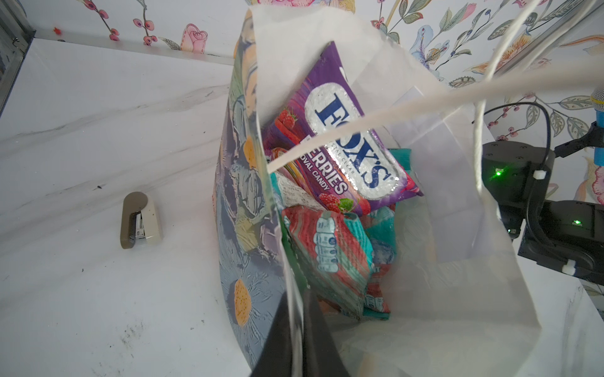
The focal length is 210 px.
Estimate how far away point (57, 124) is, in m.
0.307
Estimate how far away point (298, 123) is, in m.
0.167
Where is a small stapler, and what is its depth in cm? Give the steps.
Location: (139, 215)
Opposite edges: (133, 192), (141, 238)
Apparent size = sqrt((141 - 133)^2 + (238 - 192)^2) = 47 px
True size ≈ 5.9 cm
Depth = focal length * true size / apparent size = 210 * 5.9 / 47 = 26.4 cm
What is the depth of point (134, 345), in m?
0.241
